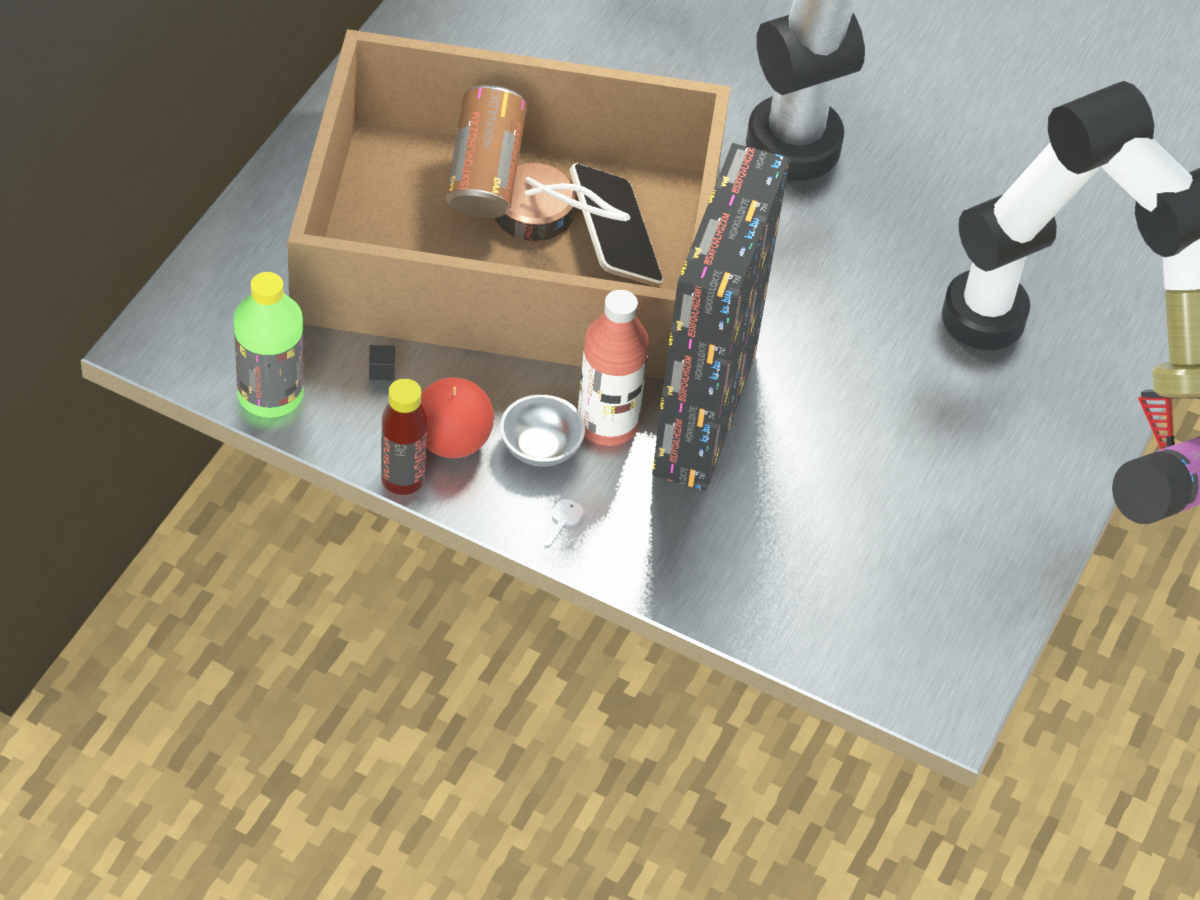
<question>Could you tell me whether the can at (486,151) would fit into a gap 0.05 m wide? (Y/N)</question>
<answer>N</answer>
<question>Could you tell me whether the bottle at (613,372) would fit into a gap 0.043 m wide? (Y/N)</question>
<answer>N</answer>
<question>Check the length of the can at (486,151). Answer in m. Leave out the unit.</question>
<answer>0.13</answer>
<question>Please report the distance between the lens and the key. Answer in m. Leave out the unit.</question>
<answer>2.77</answer>
